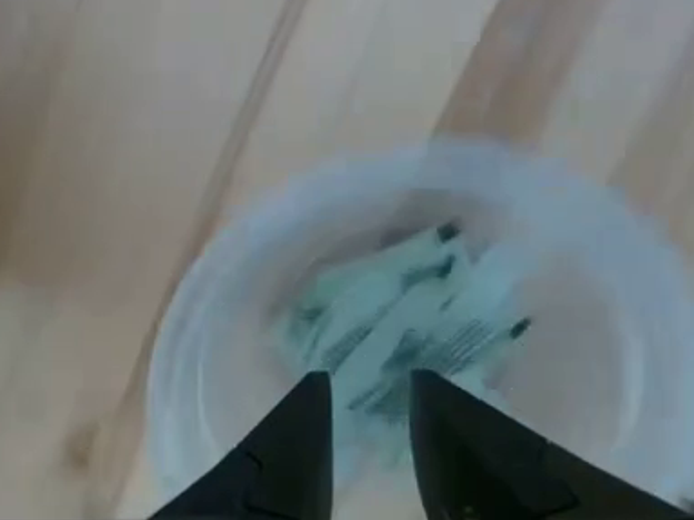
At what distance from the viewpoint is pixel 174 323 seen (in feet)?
0.527

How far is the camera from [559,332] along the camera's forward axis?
16.2 cm

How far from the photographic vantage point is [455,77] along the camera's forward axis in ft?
0.490

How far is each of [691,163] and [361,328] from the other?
9.3cm

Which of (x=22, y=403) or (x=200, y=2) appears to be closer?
(x=200, y=2)

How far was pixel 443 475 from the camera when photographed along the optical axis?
86mm

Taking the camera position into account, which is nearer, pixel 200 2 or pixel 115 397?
pixel 200 2

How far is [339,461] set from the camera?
169 mm

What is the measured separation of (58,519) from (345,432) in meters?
0.096

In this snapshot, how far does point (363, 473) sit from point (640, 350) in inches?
3.33

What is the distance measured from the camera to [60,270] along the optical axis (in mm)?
159

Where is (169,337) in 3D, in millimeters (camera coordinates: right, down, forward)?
(-50, 22, 161)

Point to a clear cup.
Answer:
(633, 319)

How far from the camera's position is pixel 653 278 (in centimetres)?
16.0

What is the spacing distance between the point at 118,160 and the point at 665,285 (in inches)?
5.86

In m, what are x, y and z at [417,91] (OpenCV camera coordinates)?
(0.017, -0.042, 0.150)

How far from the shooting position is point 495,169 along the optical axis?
15.4 cm
